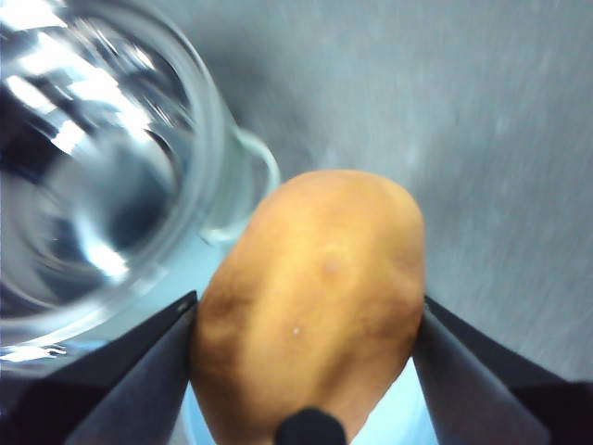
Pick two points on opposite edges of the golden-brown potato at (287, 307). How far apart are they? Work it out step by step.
Real size ≈ 5.9 cm
Endpoints: (198, 307), (422, 307)
Apparent size = 422 - 198 = 224 px
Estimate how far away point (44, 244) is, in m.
0.32
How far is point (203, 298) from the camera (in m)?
0.11
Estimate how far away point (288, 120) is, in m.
0.38
